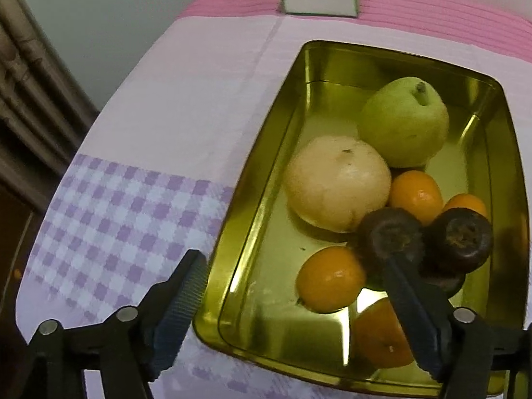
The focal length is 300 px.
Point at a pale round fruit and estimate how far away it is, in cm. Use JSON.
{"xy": [336, 179], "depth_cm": 16.2}
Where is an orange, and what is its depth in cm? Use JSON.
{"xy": [331, 279], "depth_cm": 14.8}
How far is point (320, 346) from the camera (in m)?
0.158
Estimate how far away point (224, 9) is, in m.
0.364
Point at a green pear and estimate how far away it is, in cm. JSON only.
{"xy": [403, 120], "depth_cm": 16.9}
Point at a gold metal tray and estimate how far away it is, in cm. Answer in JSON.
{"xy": [251, 317], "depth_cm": 16.9}
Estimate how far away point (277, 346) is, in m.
0.159
